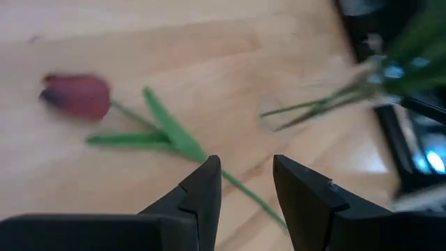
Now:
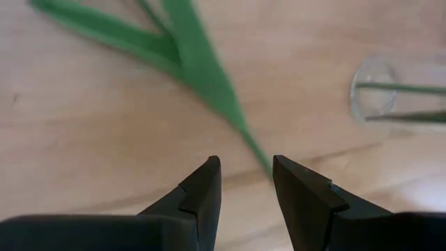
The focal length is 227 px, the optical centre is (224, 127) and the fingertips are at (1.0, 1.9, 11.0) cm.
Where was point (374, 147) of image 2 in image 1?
[287, 145]
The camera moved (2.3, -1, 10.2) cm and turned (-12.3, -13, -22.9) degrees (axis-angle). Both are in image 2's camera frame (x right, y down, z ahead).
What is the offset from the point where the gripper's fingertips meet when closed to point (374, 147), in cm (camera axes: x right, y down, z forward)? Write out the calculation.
In image 1: (287, 145)
Lens distortion: small, but the shift is too small to rely on once the turn is undone
Depth ≈ 20.4 cm
Right of the camera = (x − centre x) × depth / focal length = (374 − 224) × 20.4 / 227 = 13.5 cm
Down from the camera = (y − centre y) × depth / focal length = (147 − 127) × 20.4 / 227 = 1.8 cm
From the fingertips = (right, down, depth) − fingertips = (13.5, 1.8, 20.4) − (1.0, 1.9, 11.0) = (12.5, -0.1, 9.4) cm
Is that point where the fingertips would close? no
